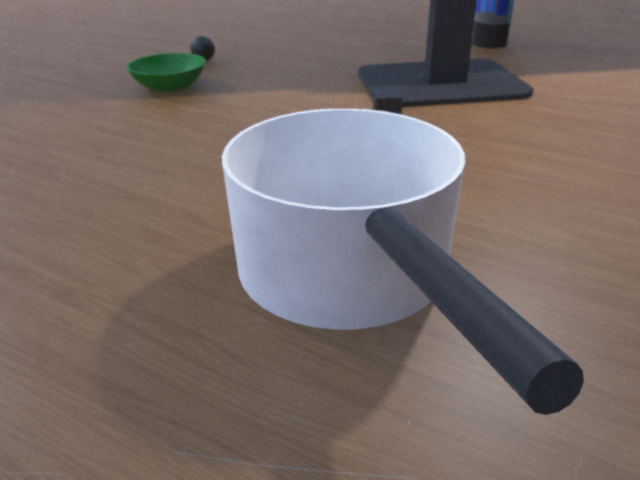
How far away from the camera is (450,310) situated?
0.792 ft

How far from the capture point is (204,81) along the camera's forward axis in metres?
0.857

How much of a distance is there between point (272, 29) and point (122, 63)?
323 mm

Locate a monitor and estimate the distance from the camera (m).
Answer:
(447, 65), 0.785 m

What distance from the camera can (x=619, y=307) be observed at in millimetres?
406

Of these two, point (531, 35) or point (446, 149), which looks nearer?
point (446, 149)

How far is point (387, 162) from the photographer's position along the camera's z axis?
489 millimetres

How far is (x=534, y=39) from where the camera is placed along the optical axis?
3.408 ft

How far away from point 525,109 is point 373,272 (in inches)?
18.85

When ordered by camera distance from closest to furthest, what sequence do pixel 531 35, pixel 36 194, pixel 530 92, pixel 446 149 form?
pixel 446 149
pixel 36 194
pixel 530 92
pixel 531 35

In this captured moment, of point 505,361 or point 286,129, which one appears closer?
point 505,361

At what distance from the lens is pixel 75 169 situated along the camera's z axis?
60.8cm

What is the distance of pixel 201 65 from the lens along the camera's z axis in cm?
80.9

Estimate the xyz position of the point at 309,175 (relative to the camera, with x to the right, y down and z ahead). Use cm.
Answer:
(-0.9, -5.6, 50.2)

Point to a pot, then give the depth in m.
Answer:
(341, 252), 0.354 m

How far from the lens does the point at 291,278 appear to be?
0.375 m

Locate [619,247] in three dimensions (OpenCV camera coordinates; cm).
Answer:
(24.5, 0.6, 46.9)

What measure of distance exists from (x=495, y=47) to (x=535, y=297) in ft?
2.297

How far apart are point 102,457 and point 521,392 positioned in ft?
0.741
